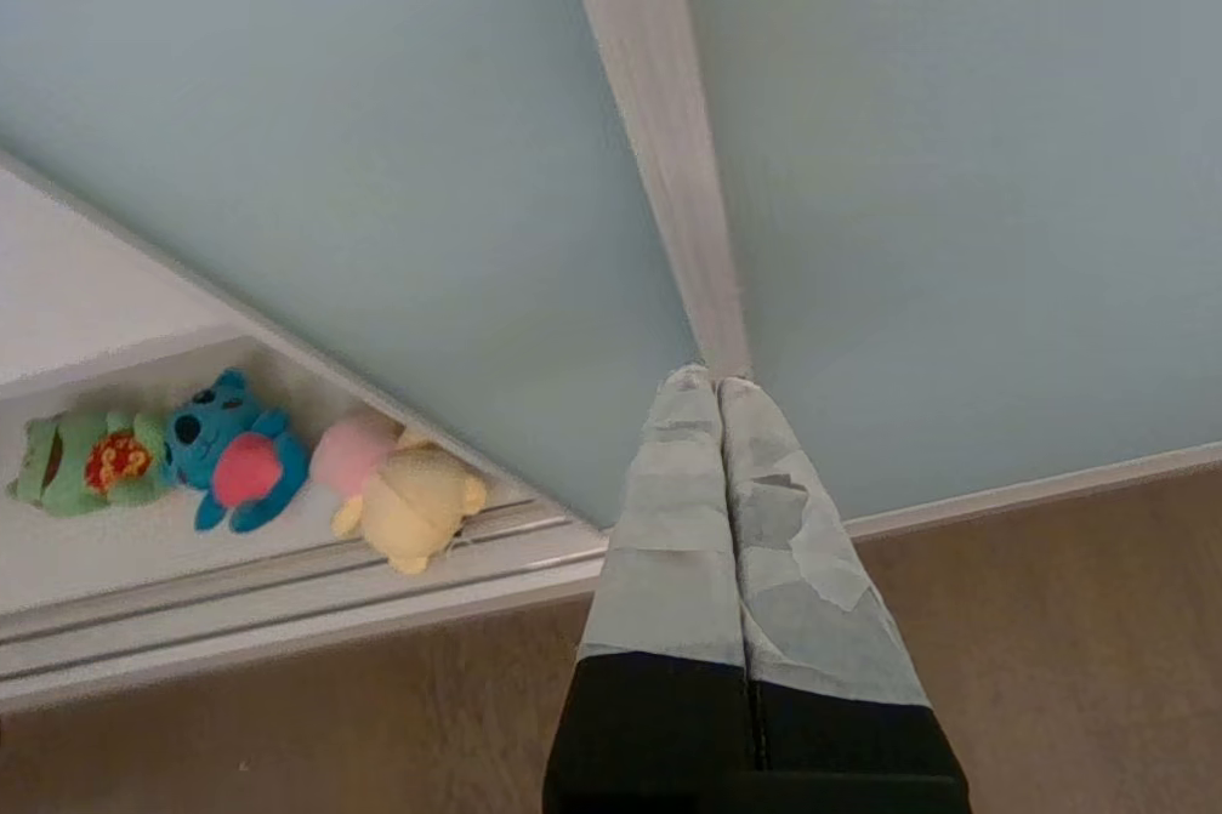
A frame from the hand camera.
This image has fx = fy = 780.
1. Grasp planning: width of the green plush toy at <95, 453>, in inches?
6.3 inches.
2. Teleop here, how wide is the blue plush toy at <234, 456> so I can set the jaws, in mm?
134 millimeters.
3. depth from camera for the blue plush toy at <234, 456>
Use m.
0.834 meters.
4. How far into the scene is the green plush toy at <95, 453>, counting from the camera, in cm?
87.1 centimeters.
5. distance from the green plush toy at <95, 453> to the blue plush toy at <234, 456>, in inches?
7.2 inches.
